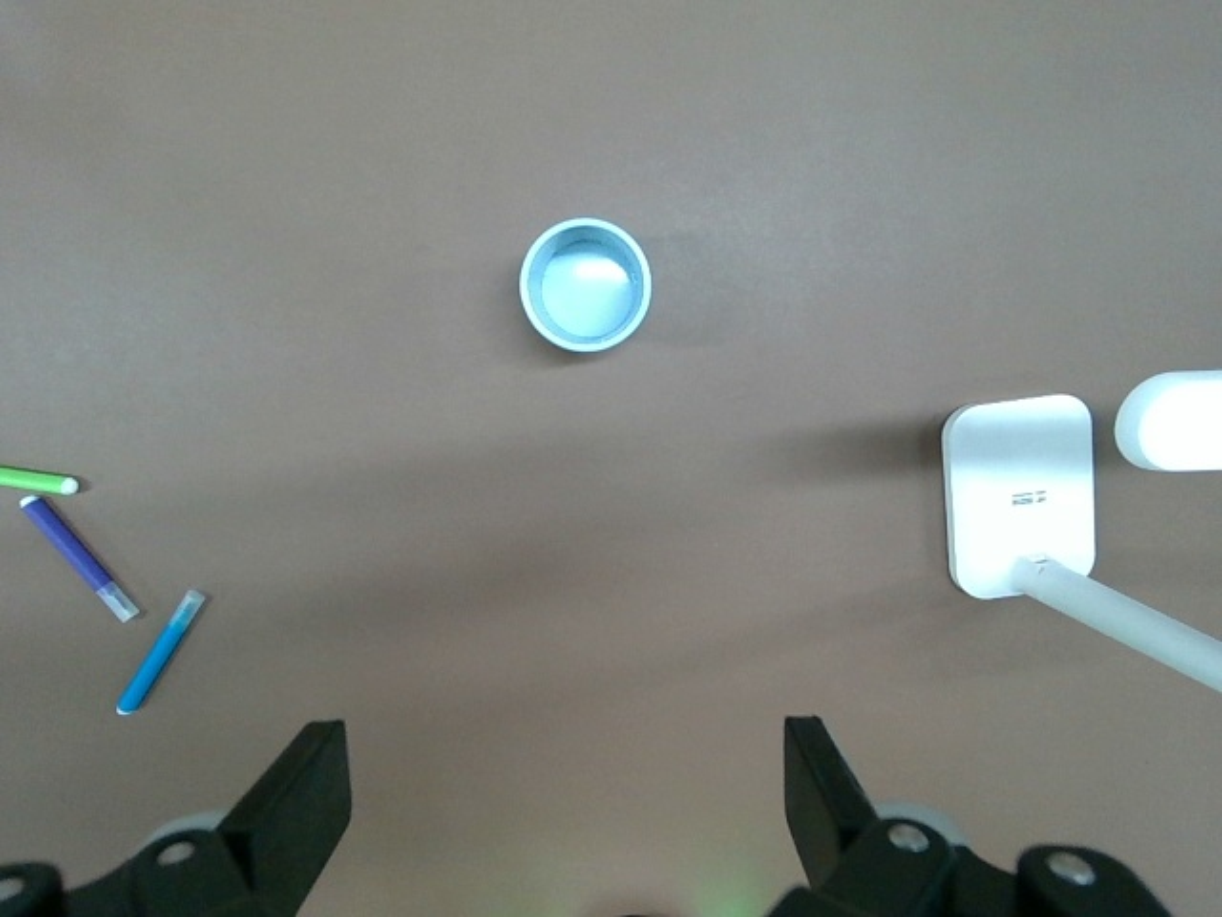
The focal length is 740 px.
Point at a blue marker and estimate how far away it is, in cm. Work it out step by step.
Pixel: (155, 663)
Edges: (123, 713), (199, 592)
Size in pixels = sqrt((199 - 123)^2 + (713 - 592)^2) = 143 px
Actual size: about 13.1 cm
Depth = focal length * actual size / size in pixels = 740 * 13.1 / 143 = 67.8 cm
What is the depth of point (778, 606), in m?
0.645
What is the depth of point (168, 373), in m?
0.612
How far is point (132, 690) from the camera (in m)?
0.647
